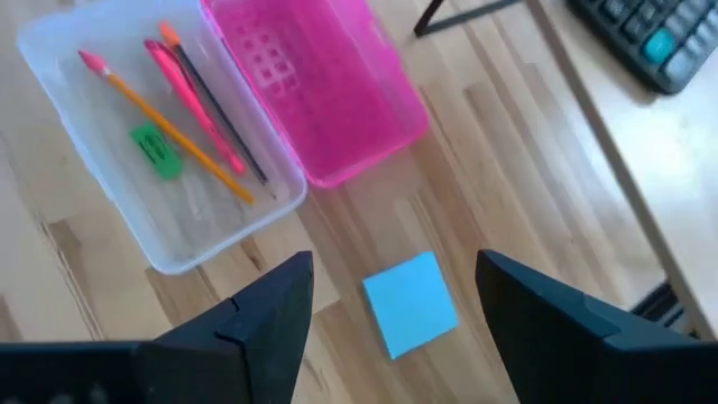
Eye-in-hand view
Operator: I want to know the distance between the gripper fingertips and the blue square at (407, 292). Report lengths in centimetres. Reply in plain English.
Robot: Approximately 25.4 centimetres.
